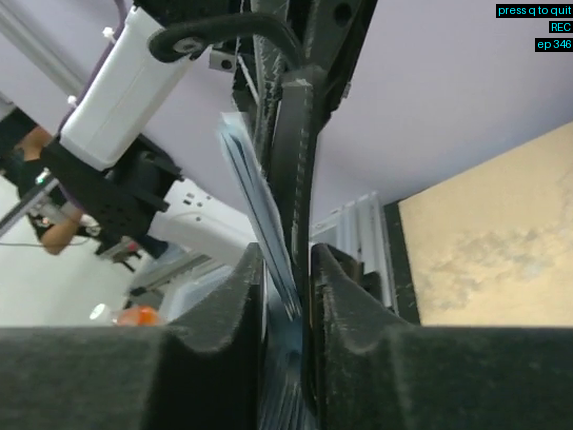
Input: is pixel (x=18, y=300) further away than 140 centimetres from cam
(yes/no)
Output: yes
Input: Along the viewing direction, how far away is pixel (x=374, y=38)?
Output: 60.6 centimetres
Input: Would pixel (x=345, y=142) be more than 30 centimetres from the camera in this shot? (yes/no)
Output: yes
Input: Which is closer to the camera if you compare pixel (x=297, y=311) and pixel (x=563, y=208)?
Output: pixel (x=297, y=311)
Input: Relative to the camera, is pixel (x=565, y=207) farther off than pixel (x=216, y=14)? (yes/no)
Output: yes
